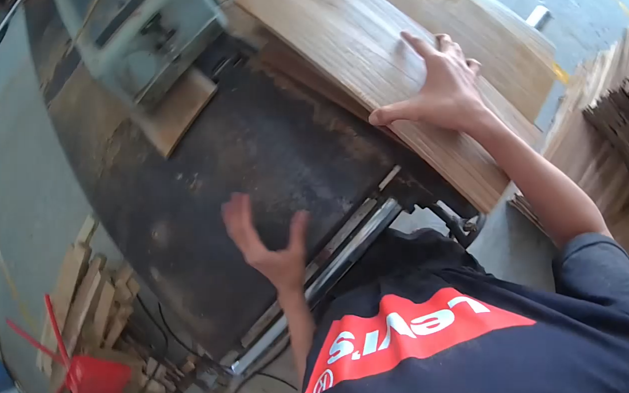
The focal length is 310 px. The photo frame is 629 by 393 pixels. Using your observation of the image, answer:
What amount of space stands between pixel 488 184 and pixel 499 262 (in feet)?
4.04

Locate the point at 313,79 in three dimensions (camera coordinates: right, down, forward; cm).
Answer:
(-0.6, -22.7, 56.8)

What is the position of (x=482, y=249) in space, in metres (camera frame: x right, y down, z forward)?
(0.775, 0.259, 1.273)

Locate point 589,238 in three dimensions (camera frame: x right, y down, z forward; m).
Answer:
(0.303, 0.053, 0.238)

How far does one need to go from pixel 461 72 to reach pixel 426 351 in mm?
304

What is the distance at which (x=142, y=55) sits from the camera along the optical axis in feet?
1.46

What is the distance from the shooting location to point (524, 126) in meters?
0.36

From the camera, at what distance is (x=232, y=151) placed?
23.23 inches

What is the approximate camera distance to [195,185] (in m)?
0.59

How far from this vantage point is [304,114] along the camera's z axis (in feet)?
1.89

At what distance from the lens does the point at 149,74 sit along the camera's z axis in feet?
1.61

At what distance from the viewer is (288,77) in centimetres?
58.0

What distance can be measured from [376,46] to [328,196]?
0.917ft

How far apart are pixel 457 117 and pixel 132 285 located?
1322 millimetres

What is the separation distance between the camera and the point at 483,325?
0.21m

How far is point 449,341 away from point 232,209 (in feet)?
1.21

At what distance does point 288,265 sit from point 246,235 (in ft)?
0.25

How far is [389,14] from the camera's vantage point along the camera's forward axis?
0.40 meters
